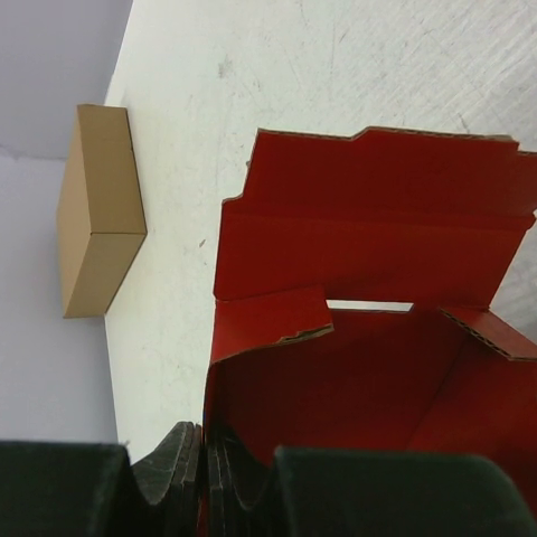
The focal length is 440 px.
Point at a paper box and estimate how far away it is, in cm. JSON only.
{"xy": [383, 217], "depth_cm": 10.3}
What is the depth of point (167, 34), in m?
0.414
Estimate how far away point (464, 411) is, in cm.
12.3
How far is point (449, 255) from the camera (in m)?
0.112
